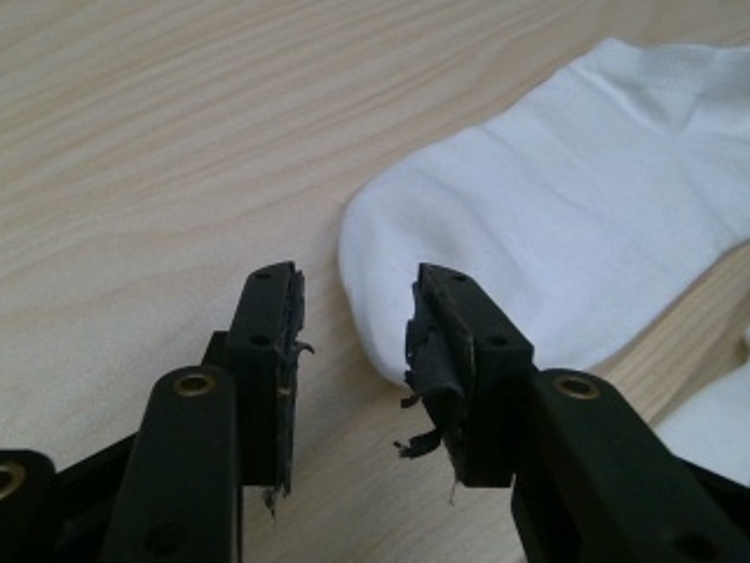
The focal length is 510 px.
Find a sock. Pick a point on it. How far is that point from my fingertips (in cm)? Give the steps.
Where the fingertips would meet: pixel (357, 315), depth ≈ 11.4 cm
Sock: pixel (582, 202), depth ≈ 16.3 cm
Ahead = object depth - fingertip depth = 16.3 - 11.4 = 4.9 cm
Right of the fingertips ≈ 7.7 cm
Down from the fingertips ≈ -3.3 cm
Distance = sqrt(ahead^2 + right^2 + down^2) = sqrt(4.9^2 + 7.7^2 + (-3.3)^2) = 9.7 cm
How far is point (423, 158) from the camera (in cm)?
16.2
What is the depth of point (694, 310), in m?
0.150
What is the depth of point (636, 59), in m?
0.196
